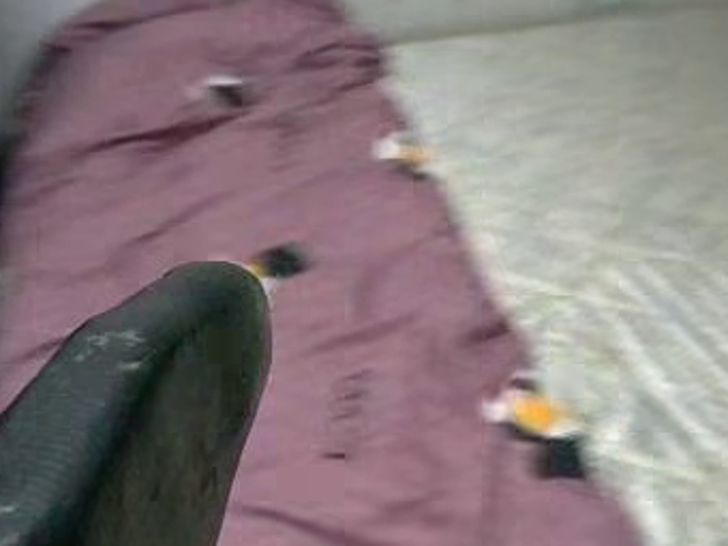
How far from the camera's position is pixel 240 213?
917mm

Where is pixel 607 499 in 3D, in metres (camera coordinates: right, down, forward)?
(0.156, 0.147, 0.551)

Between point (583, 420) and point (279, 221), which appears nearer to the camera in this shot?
point (583, 420)

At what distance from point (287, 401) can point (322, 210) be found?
28.3 cm

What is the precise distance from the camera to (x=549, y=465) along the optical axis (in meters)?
0.568

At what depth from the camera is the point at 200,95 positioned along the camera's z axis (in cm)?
111.1

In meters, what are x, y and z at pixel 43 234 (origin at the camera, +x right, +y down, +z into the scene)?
(-0.313, -0.039, 0.919)

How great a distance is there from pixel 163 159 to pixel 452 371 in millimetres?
500

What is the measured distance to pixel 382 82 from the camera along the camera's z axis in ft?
4.105

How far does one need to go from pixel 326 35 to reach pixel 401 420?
74.8 cm

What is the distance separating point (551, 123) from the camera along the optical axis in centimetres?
109.2

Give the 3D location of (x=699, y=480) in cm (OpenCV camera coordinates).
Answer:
(22.5, 14.1, 56.8)

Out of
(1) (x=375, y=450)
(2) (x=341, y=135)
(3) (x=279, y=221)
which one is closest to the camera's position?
(1) (x=375, y=450)

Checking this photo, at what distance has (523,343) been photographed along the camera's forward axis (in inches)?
28.02

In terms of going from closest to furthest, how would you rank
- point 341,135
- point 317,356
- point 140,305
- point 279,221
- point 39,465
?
point 39,465
point 140,305
point 317,356
point 279,221
point 341,135

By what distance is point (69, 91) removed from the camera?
1140mm

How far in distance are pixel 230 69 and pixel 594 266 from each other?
1.923 feet

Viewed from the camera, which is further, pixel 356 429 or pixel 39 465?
pixel 356 429

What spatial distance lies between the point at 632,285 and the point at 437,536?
341 millimetres

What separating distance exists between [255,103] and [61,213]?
0.919 feet

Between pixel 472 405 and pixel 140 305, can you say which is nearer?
pixel 140 305

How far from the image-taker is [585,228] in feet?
2.833

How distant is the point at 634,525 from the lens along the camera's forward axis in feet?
1.770
